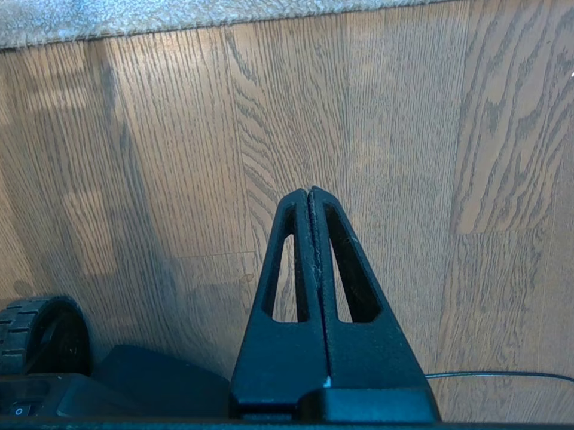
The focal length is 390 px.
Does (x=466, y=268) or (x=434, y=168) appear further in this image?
(x=466, y=268)

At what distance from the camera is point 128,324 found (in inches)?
21.60

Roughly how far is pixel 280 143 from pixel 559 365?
1.770 feet

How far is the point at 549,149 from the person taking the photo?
0.455 m

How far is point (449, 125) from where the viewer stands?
0.440 meters

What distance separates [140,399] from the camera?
0.460 m

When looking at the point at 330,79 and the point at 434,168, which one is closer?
the point at 330,79

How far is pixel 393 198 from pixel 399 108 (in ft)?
0.350

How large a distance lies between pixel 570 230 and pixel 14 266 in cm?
73.4

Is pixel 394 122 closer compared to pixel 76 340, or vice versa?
pixel 394 122

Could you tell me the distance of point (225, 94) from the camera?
42.6cm

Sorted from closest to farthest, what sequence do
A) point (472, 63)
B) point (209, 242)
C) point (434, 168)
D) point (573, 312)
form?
point (472, 63) → point (434, 168) → point (209, 242) → point (573, 312)

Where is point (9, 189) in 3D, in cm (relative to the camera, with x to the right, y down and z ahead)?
(-34.4, -3.2, 46.5)

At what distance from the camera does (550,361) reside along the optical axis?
58.1 centimetres

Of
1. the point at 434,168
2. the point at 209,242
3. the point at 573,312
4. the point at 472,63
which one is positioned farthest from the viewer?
the point at 573,312

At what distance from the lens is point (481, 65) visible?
41.6cm

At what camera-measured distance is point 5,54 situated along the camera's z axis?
0.405m

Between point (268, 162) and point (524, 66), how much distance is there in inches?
11.64

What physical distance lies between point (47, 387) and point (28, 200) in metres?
0.238

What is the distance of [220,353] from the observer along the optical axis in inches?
22.40

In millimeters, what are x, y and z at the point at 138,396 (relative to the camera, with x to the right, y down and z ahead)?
(-182, 223, 463)

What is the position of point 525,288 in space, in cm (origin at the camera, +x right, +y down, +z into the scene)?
(32.2, 10.0, 52.7)

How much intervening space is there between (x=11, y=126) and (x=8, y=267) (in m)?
0.198
